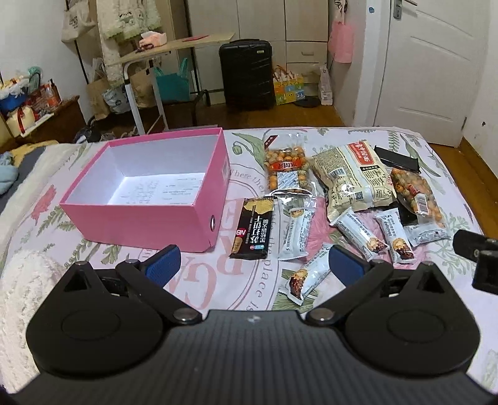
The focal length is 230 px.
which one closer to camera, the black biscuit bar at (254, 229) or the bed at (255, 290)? bed
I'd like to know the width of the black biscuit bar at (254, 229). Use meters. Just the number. 0.055
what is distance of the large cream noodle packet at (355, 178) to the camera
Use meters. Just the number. 0.387
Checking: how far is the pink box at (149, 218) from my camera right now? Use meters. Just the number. 0.307
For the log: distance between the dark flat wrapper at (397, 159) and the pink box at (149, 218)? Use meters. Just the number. 0.522
